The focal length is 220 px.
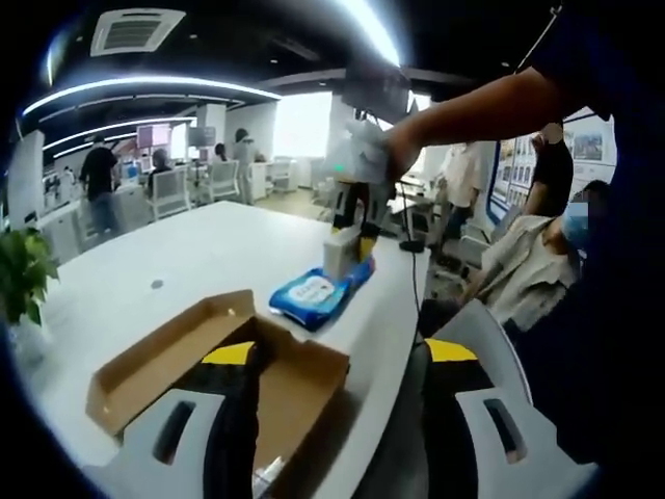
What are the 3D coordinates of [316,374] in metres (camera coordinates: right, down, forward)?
(-0.036, 0.188, 0.285)

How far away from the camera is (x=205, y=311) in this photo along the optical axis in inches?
13.99

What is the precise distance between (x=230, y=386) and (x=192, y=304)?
447 mm

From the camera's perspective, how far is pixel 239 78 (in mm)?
3396

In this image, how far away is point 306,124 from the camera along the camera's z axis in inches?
185.58

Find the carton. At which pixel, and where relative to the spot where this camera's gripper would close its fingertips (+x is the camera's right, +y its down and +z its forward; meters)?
(341,250), offset (0.003, -0.047, 0.153)

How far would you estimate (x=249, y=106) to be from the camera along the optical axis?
190.46 inches

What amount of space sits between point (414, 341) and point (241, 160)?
3.653 metres

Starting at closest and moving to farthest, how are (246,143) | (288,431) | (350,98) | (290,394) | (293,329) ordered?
(288,431) → (290,394) → (293,329) → (350,98) → (246,143)

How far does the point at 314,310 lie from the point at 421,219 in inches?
85.16

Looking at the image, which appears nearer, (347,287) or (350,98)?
(347,287)

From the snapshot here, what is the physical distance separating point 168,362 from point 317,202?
8.951ft

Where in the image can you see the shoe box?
(196,358)

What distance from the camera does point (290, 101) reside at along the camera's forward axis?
4.596 metres

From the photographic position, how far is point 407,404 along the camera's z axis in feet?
0.859

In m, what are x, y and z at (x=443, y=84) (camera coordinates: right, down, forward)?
(2.001, -3.176, 3.052)

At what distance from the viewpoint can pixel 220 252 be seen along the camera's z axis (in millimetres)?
627

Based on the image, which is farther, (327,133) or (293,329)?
(327,133)

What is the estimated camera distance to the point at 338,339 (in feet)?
1.249

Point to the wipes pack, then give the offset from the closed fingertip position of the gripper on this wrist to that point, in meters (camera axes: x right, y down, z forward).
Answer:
(313, 293), offset (-0.054, 0.044, 0.319)
